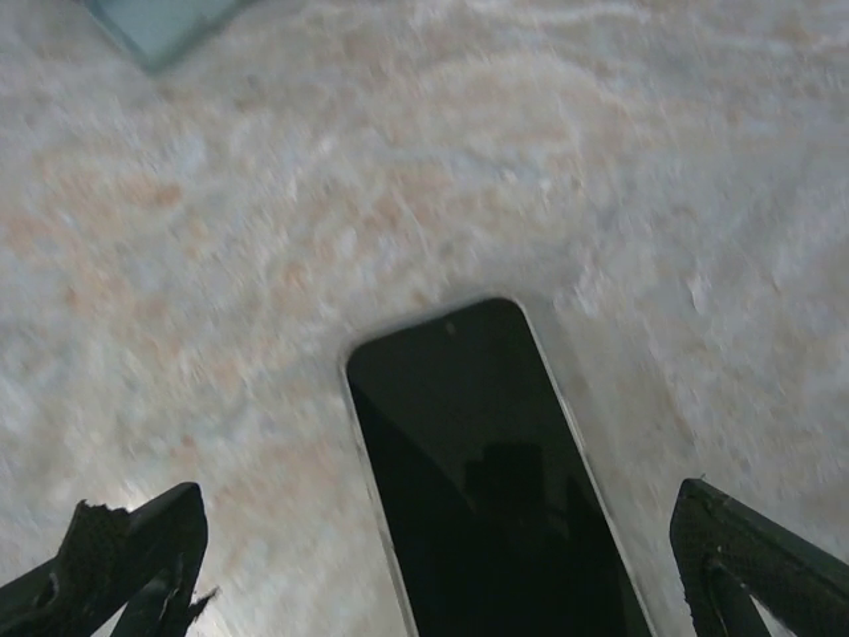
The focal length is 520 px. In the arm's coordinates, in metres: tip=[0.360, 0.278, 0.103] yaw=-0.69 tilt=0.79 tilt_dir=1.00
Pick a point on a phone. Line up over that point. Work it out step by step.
Phone: at (506, 551)
Spot straight below the gripper: (470, 502)
Gap right in the image ≈ 0.011 m
Gap up in the image ≈ -0.015 m
Image right, in the arm's axes = (cos(yaw), sin(yaw)) = (cos(-0.69), sin(-0.69)) = (0.771, -0.637)
Image up, in the arm's axes = (-sin(yaw), cos(yaw)) = (0.637, 0.771)
Move = gap right · image right + gap up · image up = 0.011 · (0.771, -0.637) + (-0.015) · (0.637, 0.771) = (-0.001, -0.019) m
New position = tip + move = (0.360, 0.278) + (-0.001, -0.019) = (0.359, 0.259) m
Length of the move = √((-0.001)² + (-0.019)²) = 0.019 m
Lined up to begin with (within 0.02 m)? 0.019 < 0.02, so yes
